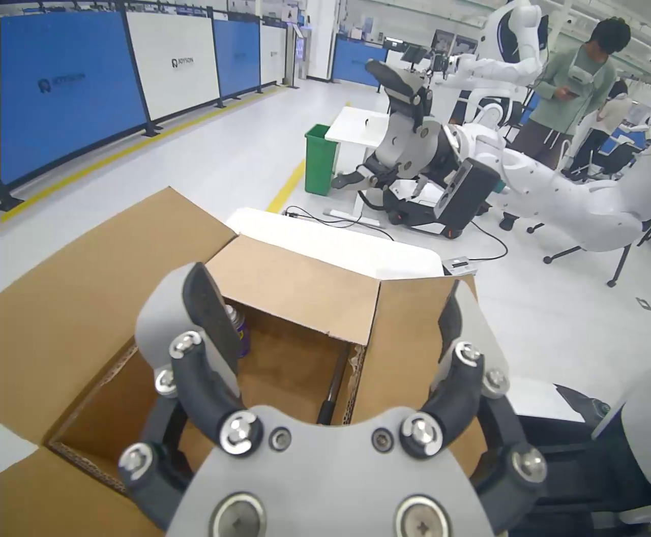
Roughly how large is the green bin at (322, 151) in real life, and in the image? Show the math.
True size ≈ 56.9 cm
Opposite edges: (321, 124), (321, 194)
Apparent size = 194 − 124 = 70 px
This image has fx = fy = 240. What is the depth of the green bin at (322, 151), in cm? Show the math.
Distance from the camera = focal length × true size ÷ apparent size = 240 × 56.9 ÷ 70 = 195.1 cm
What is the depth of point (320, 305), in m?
0.297
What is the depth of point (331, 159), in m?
1.862
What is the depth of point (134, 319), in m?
0.247
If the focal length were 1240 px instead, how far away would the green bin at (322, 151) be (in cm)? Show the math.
Distance from the camera = focal length × true size ÷ apparent size = 1240 × 56.9 ÷ 70 = 1007.9 cm
